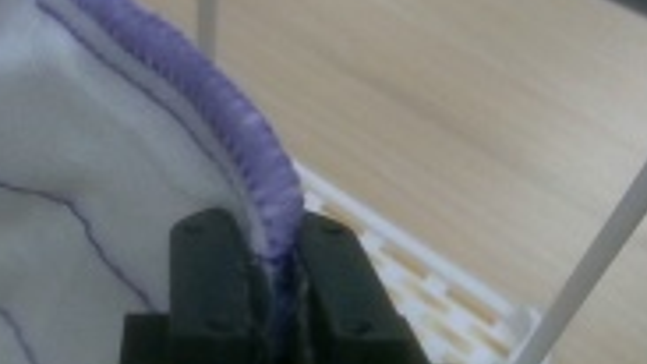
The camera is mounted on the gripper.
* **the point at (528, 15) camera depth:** 49.6 cm.
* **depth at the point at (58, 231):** 13.9 cm.
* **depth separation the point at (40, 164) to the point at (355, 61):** 30.4 cm.
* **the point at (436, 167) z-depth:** 38.7 cm.
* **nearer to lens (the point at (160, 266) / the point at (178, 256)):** The point at (178, 256).
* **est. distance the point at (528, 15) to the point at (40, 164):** 41.2 cm.
